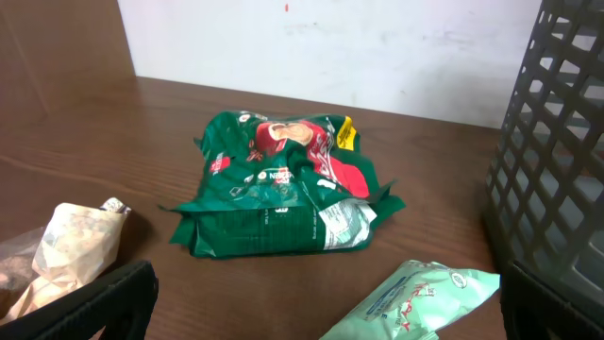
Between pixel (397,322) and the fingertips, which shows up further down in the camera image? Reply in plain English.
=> Pixel (397,322) is further down in the camera image.
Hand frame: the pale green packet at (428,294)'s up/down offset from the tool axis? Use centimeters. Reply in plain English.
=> Estimate: 10.0 cm down.
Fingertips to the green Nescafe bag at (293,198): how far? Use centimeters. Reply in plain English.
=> approx 18.1 cm
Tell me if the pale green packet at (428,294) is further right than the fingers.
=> yes
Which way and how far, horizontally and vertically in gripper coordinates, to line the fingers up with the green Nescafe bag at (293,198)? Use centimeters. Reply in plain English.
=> Shift 1.0 cm left and 7.2 cm down.
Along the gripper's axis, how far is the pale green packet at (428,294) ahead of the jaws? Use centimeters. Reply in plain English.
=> About 8.4 cm along the axis.
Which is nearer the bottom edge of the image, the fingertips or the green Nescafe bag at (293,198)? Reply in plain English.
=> The fingertips are nearer the bottom of the image than the green Nescafe bag at (293,198).
